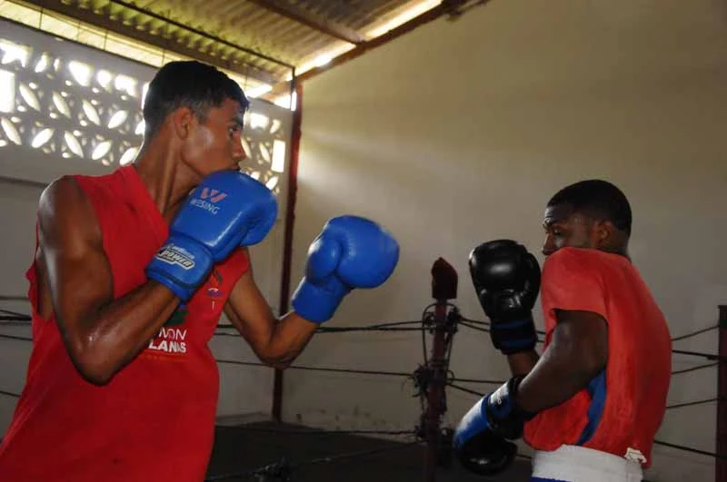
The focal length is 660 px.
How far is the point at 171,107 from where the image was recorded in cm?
113

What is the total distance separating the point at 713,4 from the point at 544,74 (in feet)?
3.58

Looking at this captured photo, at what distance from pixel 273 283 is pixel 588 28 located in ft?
11.0

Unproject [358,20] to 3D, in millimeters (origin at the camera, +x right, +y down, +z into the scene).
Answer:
(-43, -1878, 5602)

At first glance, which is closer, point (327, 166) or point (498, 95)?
point (498, 95)

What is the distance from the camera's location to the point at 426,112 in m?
5.25

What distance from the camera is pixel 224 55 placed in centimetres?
601

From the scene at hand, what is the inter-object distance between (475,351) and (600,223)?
341cm

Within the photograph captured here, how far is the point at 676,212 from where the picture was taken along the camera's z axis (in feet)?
12.8

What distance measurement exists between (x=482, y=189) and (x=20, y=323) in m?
3.42

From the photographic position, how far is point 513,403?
1.31m

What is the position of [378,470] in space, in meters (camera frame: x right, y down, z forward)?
(0.09, 1.42, 4.07)

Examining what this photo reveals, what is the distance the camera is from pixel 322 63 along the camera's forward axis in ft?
20.0

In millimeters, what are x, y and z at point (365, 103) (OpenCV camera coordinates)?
(20, -1191, 5715)

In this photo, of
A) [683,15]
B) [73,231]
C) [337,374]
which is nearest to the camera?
[73,231]

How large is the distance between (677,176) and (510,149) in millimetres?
1147

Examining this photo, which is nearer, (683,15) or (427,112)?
(683,15)

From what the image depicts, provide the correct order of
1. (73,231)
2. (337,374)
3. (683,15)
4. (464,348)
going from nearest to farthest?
(73,231) → (683,15) → (464,348) → (337,374)

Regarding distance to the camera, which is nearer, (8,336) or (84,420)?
(84,420)

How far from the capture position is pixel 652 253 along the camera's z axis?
3975mm

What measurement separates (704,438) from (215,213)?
3.58 metres

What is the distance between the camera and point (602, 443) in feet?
3.99

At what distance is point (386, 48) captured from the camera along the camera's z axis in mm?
5613
